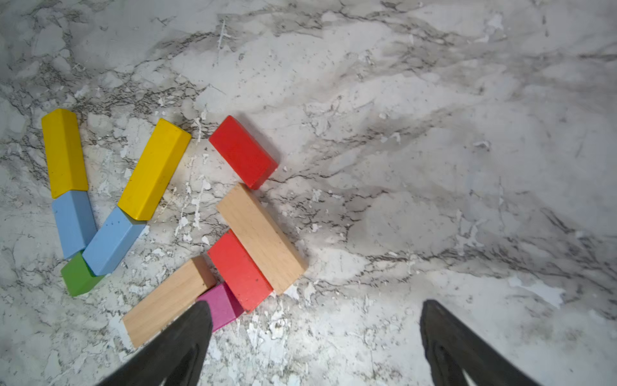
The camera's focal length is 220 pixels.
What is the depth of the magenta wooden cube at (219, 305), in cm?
17.4
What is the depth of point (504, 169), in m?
0.160
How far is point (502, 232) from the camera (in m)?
0.156
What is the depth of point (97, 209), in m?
0.234
